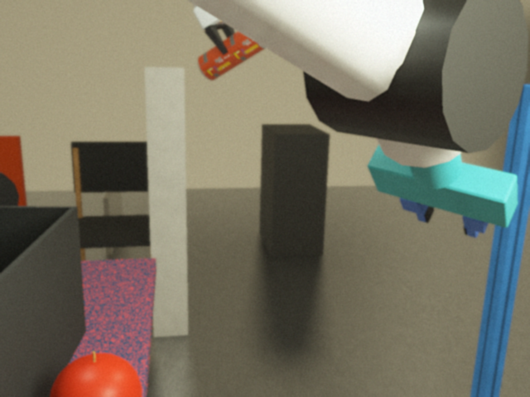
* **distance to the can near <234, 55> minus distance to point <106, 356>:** 48 centimetres.
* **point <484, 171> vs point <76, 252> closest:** Point <484, 171>.
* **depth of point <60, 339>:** 59 centimetres.
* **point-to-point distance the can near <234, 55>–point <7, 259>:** 54 centimetres.
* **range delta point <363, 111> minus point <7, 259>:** -28 centimetres.
